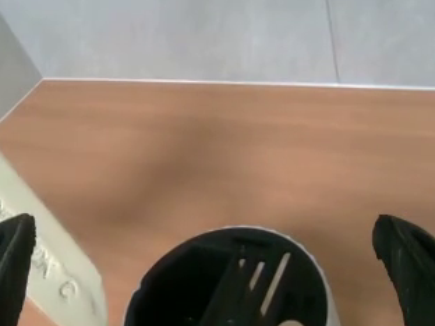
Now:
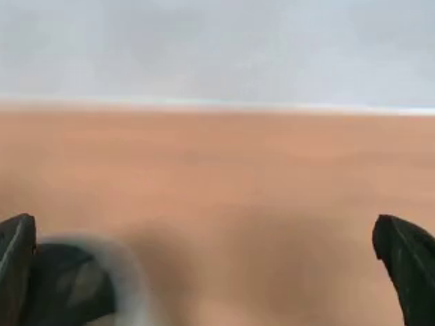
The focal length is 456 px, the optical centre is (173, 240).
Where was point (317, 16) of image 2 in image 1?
out of view
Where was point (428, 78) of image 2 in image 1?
out of view
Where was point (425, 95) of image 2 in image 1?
out of view
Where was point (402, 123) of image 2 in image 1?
out of view
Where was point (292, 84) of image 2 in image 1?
out of view
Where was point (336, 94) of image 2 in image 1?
out of view
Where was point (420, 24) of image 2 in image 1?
out of view
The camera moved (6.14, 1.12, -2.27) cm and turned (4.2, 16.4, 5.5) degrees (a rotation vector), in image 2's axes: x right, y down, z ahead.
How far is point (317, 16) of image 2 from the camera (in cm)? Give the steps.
Match in image 1: out of view, so can't triangulate
Depth: about 49.6 cm
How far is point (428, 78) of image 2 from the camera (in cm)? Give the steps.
Match in image 1: out of view, so can't triangulate
Depth: about 50.9 cm
